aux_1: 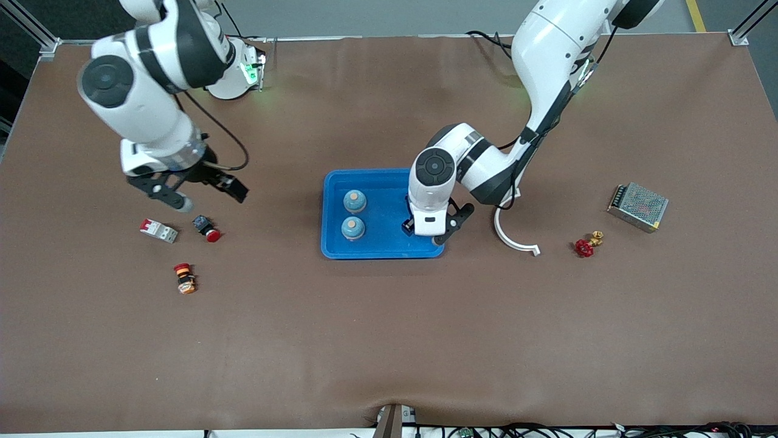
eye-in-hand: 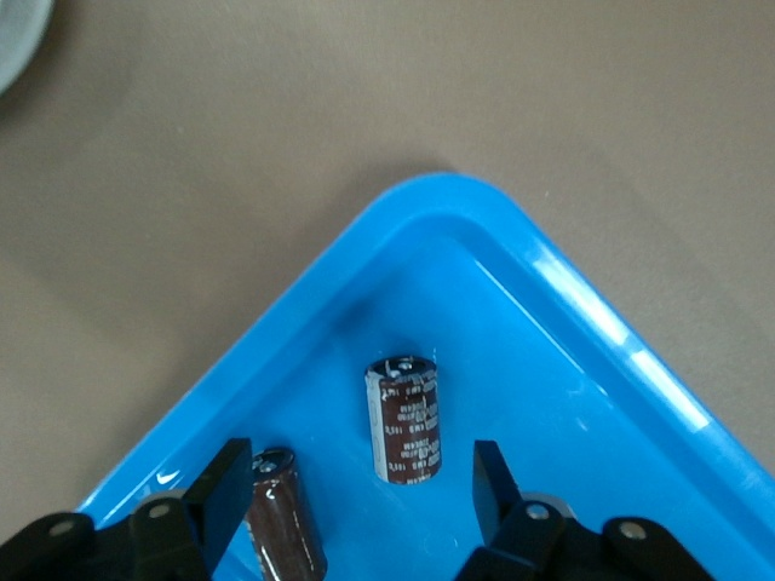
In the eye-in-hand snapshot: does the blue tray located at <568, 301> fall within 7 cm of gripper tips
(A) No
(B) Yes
A
